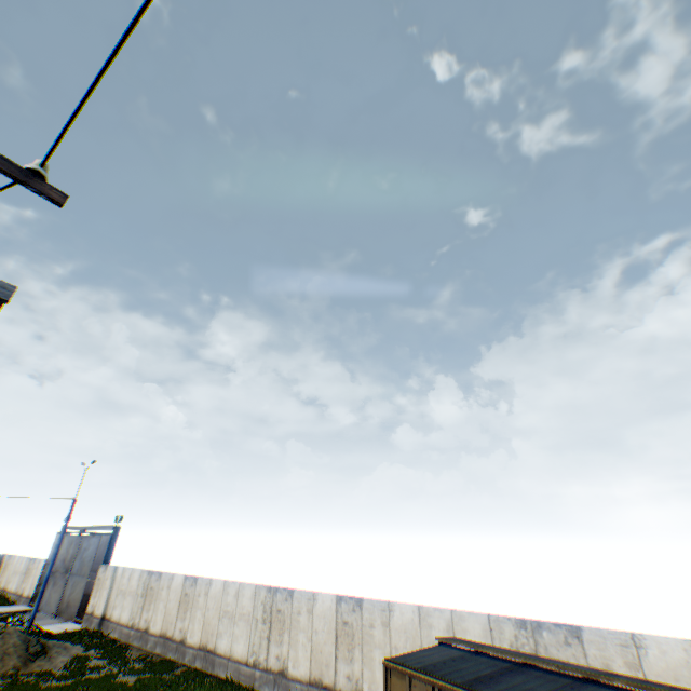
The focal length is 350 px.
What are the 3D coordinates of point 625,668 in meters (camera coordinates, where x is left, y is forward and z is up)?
(-7.24, 8.92, -8.35)

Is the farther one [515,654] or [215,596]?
[215,596]

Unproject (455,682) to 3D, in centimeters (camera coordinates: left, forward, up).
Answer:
(-187, 588, -574)

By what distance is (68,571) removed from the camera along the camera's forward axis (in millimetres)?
28531

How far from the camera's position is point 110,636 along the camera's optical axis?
2214cm

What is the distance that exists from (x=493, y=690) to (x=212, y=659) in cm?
1699

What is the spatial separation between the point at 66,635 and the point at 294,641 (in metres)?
16.5

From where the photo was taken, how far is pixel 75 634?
21.9m

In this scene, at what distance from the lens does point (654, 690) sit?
4.71 metres

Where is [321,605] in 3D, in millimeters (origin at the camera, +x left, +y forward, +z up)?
(1013, 14414, -10833)

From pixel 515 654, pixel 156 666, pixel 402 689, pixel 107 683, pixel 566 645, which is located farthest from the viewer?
pixel 156 666

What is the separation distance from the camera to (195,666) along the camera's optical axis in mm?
16844

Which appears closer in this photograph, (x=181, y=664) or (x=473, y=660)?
(x=473, y=660)

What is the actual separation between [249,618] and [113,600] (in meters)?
13.5

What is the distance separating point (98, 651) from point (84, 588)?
29.0 feet

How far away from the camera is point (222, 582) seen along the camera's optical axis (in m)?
18.0

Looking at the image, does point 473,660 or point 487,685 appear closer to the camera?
point 487,685

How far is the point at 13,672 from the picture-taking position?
16.0 metres

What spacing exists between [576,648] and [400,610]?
5472 mm

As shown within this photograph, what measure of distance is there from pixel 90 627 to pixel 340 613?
69.3 ft

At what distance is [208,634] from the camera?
17.2 m

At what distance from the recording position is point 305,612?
14.7 meters

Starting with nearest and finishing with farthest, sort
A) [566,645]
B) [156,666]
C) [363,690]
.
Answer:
[566,645] → [363,690] → [156,666]
